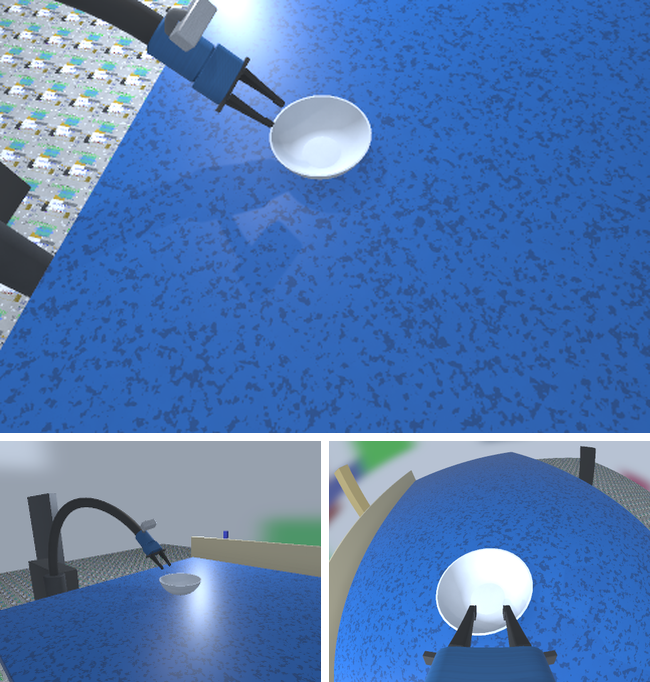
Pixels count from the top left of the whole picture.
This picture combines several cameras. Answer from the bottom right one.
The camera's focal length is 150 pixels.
* **depth margin the spot at (427, 502) over the spot at (338, 573):** 31.7 centimeters
* **the bowl @ (484, 589) depth from viewpoint:** 26.2 centimeters
* **distance from the spot at (547, 610) to the bowl @ (484, 589):** 11.6 centimeters
* **the spot at (369, 599)/the spot at (547, 610) closer to camera:** the spot at (547, 610)
* **true distance the spot at (427, 502) to the spot at (369, 599):** 52.2 centimeters
